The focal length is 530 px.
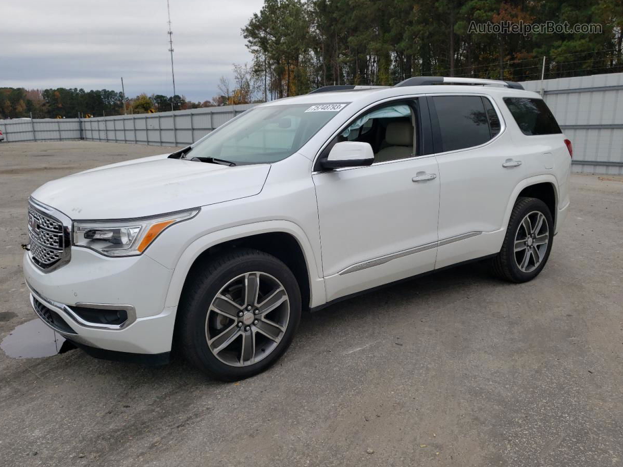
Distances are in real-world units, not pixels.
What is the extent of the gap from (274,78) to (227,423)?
6537 cm

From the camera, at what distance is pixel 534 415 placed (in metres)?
2.96

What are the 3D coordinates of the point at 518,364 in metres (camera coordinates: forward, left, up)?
(3.55, -1.39, -0.88)

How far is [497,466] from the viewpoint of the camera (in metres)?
2.55

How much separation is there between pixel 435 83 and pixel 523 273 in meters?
2.02

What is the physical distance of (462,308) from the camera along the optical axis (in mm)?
4557

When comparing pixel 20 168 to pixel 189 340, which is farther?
pixel 20 168

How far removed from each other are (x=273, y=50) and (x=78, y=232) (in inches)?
2399

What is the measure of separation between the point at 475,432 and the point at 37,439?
92.4 inches

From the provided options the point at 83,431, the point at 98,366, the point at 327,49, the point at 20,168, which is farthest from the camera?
the point at 327,49

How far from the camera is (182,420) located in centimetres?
296

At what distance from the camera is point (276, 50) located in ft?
195

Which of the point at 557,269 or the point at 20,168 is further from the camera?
the point at 20,168

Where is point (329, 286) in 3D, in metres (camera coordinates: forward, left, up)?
(3.65, -0.12, -0.36)

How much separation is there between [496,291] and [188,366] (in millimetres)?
2958

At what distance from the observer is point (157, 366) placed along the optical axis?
3593mm

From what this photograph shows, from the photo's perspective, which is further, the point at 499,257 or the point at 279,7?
the point at 279,7

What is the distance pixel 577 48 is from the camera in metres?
25.0

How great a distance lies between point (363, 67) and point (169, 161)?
1895 inches

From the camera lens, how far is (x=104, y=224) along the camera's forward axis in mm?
2872

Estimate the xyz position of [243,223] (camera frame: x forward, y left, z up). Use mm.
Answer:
(3143, 410, 62)

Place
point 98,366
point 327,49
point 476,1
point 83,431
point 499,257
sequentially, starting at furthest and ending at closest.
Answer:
point 327,49 > point 476,1 > point 499,257 > point 98,366 > point 83,431

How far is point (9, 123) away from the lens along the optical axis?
55.6m
